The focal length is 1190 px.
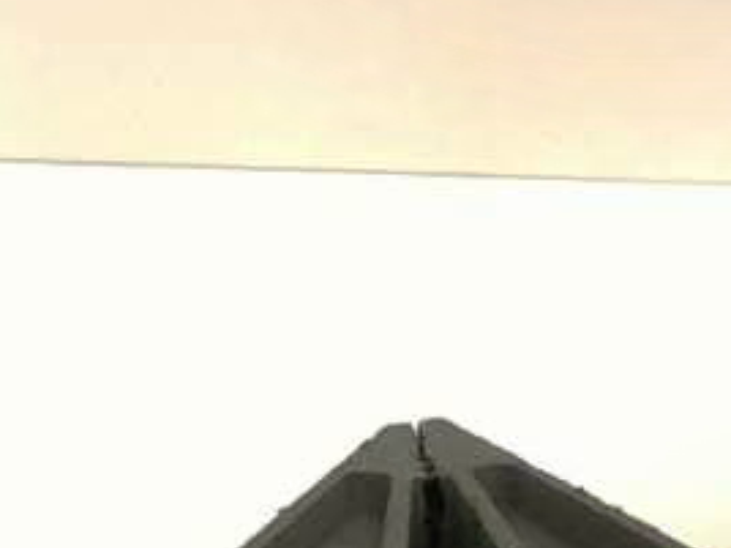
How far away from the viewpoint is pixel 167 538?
508 mm

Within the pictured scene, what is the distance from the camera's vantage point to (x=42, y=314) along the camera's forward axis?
1.892ft

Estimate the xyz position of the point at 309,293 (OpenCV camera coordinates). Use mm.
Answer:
(-30, 10, 625)

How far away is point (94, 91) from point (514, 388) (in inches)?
10.62

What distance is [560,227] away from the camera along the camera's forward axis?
0.71 m

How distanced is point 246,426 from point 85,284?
115 mm

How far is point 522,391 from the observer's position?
61.0 centimetres

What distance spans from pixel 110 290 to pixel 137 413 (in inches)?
3.04

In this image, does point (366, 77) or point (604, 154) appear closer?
point (366, 77)

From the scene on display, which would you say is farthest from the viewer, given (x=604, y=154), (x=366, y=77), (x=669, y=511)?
(x=604, y=154)

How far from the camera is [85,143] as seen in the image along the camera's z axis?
0.65m

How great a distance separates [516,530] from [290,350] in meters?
0.49

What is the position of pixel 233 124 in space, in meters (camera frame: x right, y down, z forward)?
(-0.074, -0.084, 0.658)

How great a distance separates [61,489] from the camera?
51.3 cm

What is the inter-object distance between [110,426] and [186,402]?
3.9cm

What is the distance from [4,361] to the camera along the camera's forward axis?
553 millimetres

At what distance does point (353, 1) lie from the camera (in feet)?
2.02

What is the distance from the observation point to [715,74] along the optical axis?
0.70 metres

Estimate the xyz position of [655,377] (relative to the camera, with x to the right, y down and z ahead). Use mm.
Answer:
(155, 55, 637)

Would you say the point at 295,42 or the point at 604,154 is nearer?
the point at 295,42

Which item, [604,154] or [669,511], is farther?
[604,154]

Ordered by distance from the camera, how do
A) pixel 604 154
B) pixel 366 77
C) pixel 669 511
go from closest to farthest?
1. pixel 669 511
2. pixel 366 77
3. pixel 604 154
